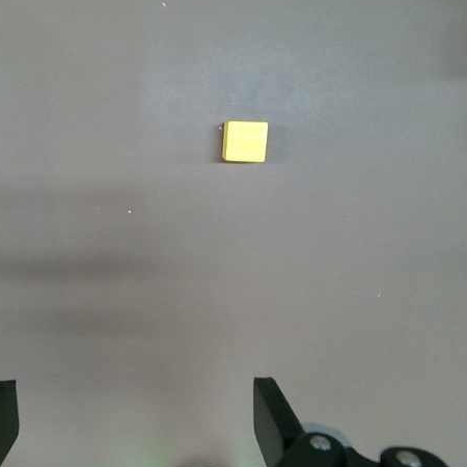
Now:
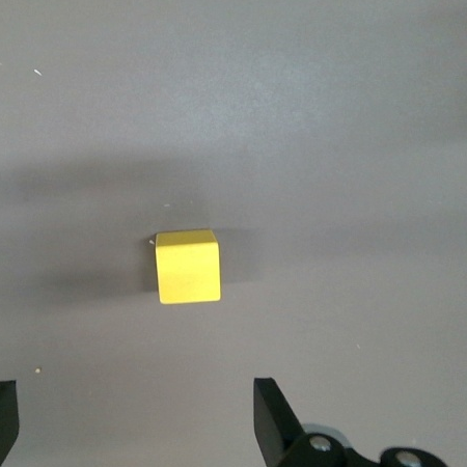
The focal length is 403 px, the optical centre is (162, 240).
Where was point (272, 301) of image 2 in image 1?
[294, 179]
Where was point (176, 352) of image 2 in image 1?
[225, 209]
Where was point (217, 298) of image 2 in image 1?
[262, 160]
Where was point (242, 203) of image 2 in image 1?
[283, 108]
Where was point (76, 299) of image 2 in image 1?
[163, 163]
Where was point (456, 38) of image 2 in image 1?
[434, 11]
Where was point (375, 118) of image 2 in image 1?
[376, 59]
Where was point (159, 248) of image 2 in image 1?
[229, 123]
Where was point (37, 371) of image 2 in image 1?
[129, 212]
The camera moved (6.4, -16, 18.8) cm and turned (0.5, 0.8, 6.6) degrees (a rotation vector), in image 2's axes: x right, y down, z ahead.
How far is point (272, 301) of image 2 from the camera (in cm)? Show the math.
Same point in image 1: (294, 179)
Lens distortion: small
Without the rotation = (294, 179) rotated by (-0.5, -0.8, -6.6) degrees = (280, 168)
Parallax in y = 168 - 301 = -133 px
Pixels from centre = 168 - 240 = -72 px
Depth = (focal length * move down - pixels from centre * move ahead) / parallax = (403 * (-16) - (-72) * 18.8) / (-133) = (-6448 - (-1353.6)) / (-133) = -5094.4 / (-133) = 38.3 cm
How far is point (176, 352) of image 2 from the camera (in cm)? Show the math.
Same point in image 1: (225, 209)
Lens distortion: small
Without the rotation = (225, 209) rotated by (-0.5, -0.8, -6.6) degrees = (215, 206)
Parallax in y = 206 - 352 = -146 px
Pixels from centre = 206 - 240 = -34 px
Depth = (focal length * move down - pixels from centre * move ahead) / parallax = (403 * (-16) - (-34) * 18.8) / (-146) = (-6448 - (-639.2)) / (-146) = -5808.8 / (-146) = 39.8 cm
